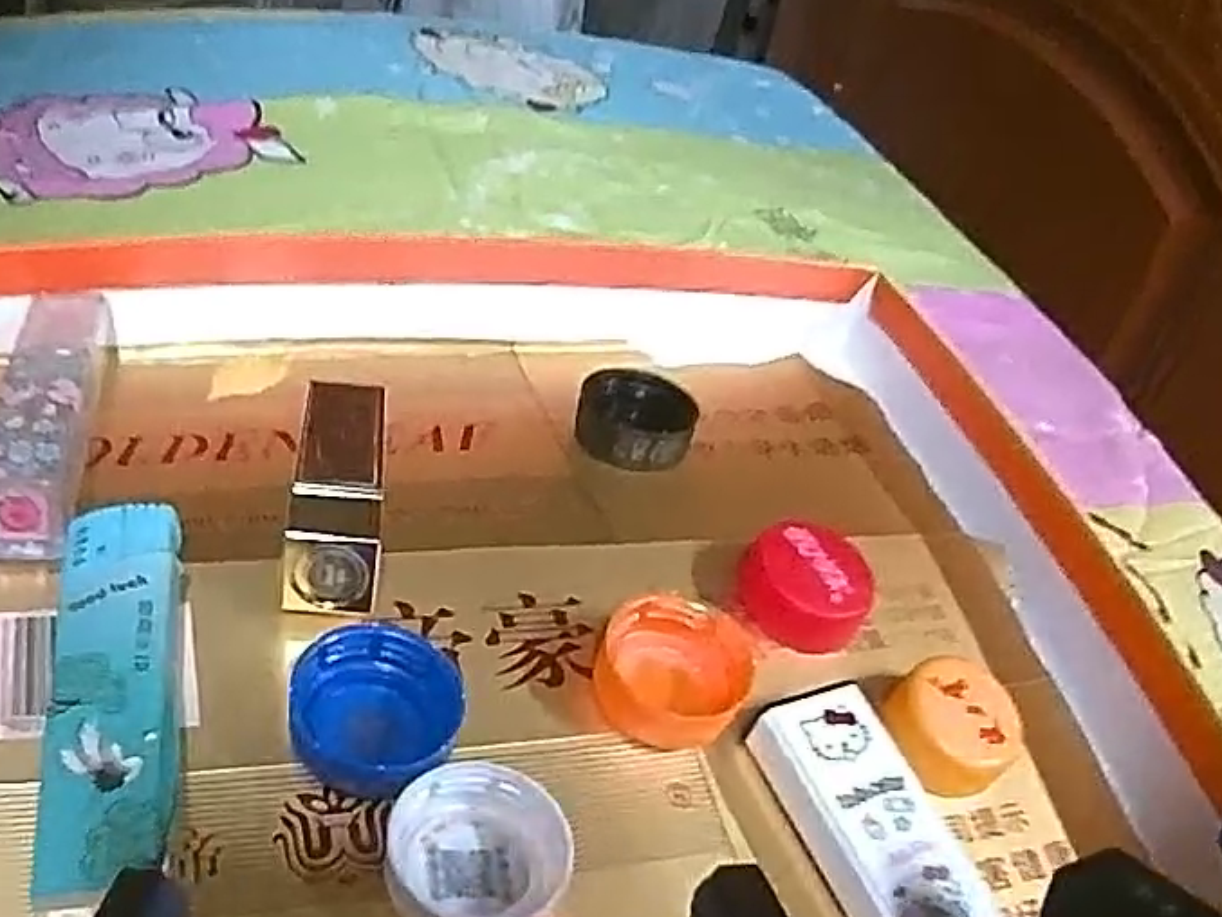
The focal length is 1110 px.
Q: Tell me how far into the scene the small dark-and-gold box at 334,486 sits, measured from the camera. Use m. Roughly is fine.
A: I'd say 0.21 metres.
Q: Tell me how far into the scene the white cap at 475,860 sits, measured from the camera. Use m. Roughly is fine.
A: I'd say 0.18 metres.
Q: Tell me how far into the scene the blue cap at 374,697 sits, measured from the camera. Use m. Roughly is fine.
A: I'd say 0.19 metres.
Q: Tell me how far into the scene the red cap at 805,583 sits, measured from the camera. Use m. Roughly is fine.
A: I'd say 0.23 metres.
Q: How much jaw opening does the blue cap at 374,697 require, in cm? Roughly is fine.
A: roughly 3 centimetres
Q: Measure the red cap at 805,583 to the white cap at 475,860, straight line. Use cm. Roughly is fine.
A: 10 centimetres or so.
